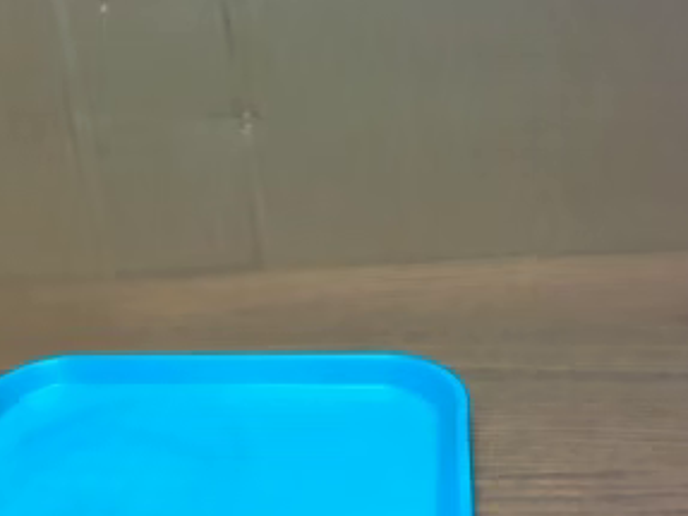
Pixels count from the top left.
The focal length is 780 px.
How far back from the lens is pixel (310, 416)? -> 44.4 centimetres
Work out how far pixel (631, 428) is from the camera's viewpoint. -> 41.6 centimetres
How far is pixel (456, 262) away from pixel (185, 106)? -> 24.2 centimetres
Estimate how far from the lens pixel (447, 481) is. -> 38.1 centimetres
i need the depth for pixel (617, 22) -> 55.7 centimetres
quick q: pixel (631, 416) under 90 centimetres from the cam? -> Yes
